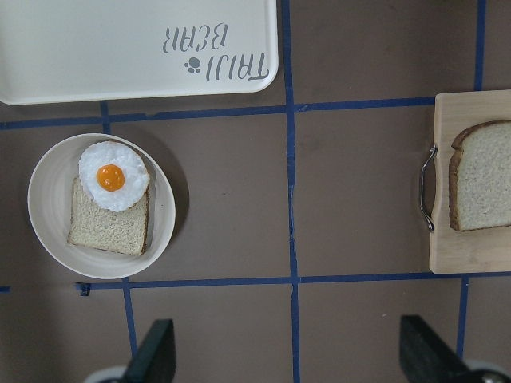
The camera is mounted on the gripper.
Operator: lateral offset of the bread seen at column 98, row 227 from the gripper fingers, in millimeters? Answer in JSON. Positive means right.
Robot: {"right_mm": -231}
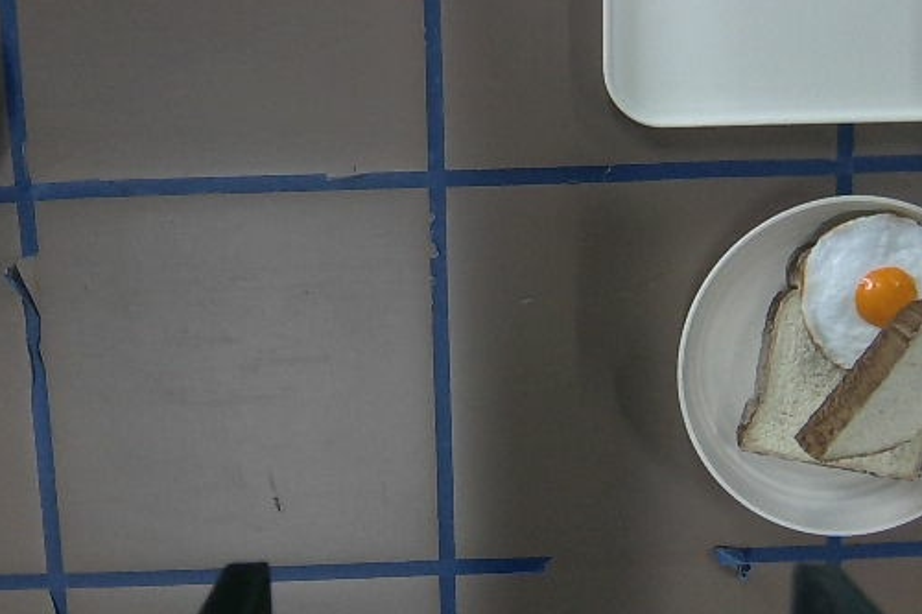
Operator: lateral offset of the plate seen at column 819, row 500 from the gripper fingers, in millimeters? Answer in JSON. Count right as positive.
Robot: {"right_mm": 206}
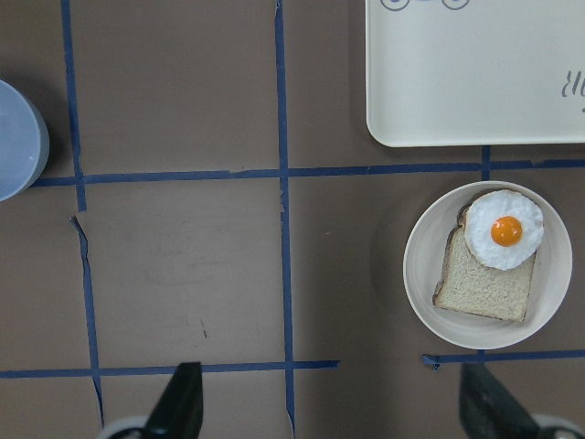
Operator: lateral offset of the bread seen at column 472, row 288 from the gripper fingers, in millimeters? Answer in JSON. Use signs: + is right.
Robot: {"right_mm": 199}
